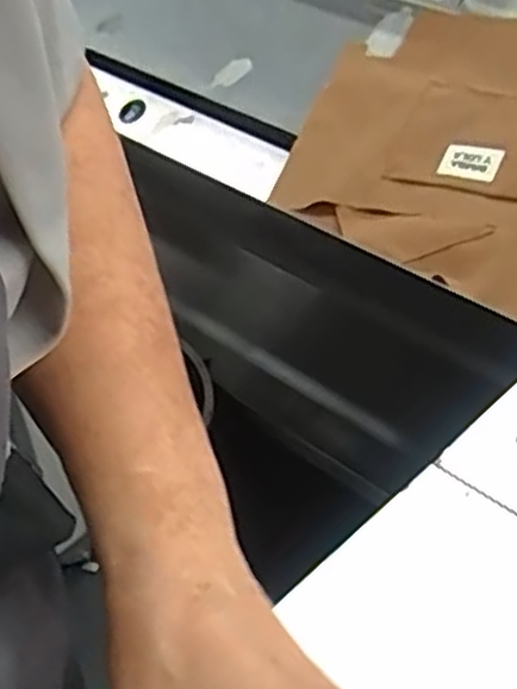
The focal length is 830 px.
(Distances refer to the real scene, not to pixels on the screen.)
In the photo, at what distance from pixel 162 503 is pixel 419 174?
68.4 centimetres

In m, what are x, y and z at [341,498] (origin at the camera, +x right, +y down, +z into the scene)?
(0.124, 0.231, 1.226)

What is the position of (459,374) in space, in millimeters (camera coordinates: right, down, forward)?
(340, 54, 1416)

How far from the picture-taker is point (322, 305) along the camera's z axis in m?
1.61

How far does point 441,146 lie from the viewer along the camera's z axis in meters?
0.90

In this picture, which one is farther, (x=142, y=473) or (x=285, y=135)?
(x=285, y=135)

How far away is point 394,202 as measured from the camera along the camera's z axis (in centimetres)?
89.6

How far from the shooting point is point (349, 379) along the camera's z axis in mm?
1641

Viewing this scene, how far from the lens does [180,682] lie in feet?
0.82

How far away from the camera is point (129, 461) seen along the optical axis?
279 mm

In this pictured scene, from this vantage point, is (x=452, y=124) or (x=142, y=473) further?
(x=452, y=124)

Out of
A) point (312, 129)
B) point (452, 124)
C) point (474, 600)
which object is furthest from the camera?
point (312, 129)

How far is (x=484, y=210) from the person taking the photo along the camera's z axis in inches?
32.89

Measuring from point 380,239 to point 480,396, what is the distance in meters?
0.60

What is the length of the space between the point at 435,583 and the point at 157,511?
7.67 inches

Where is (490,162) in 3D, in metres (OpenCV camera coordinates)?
(0.230, -0.178, 0.857)

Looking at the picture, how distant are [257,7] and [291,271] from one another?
556 millimetres

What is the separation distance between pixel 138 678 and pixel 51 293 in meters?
0.13

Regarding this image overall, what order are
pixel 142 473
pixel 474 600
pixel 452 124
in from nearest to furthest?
1. pixel 142 473
2. pixel 474 600
3. pixel 452 124

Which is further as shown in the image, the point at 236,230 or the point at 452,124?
the point at 236,230

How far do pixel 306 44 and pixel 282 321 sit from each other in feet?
2.31

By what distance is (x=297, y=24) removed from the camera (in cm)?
111.3

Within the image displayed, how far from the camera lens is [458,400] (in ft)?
4.75
